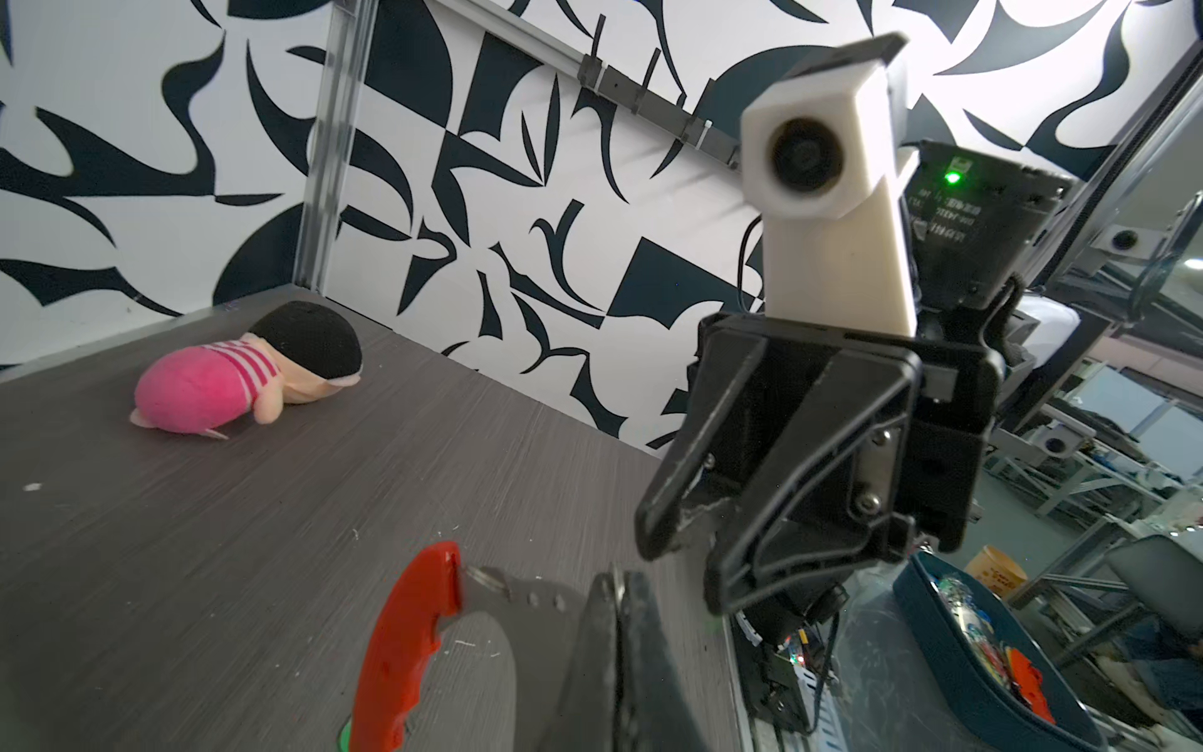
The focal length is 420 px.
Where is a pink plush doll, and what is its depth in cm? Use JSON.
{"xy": [298, 356], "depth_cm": 43.7}
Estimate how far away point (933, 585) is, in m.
0.63
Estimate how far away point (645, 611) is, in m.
0.08
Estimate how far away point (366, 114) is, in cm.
63.2
